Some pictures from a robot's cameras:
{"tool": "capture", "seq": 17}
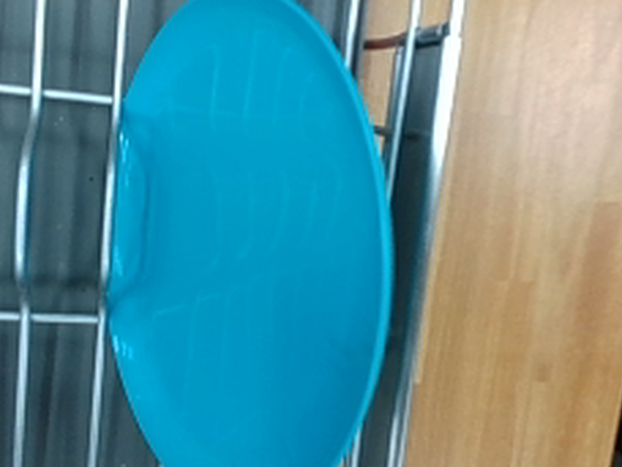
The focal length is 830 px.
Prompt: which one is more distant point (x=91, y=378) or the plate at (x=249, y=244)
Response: point (x=91, y=378)

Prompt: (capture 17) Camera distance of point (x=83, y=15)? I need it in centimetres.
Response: approximately 34.5 cm

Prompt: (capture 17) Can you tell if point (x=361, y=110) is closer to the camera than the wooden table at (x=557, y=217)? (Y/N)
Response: Y

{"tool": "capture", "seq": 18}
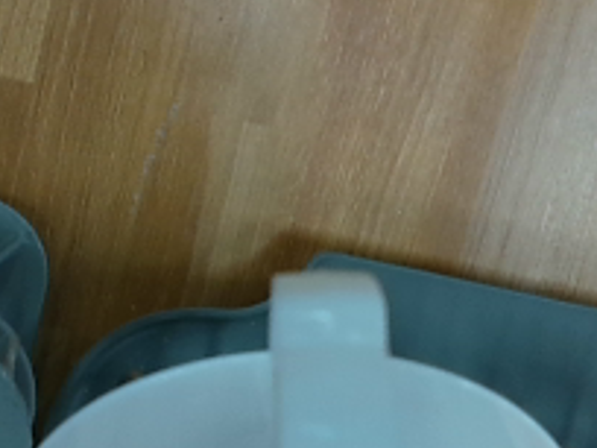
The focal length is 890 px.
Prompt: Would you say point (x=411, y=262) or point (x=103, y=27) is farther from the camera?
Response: point (x=411, y=262)

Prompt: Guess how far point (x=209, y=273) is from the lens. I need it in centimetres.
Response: approximately 28.6 cm

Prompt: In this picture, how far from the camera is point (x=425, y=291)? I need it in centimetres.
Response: approximately 28.3 cm

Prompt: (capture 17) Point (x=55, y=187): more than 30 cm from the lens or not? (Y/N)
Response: Y

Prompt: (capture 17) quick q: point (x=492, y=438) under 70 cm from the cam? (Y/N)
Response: Y

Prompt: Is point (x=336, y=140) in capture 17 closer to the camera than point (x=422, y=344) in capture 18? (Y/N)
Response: Y

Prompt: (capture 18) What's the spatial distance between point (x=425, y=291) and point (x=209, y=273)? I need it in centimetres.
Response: approximately 6.9 cm

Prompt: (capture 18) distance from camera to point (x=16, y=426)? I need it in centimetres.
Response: approximately 15.9 cm

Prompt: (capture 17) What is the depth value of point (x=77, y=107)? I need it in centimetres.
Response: approximately 35.0 cm

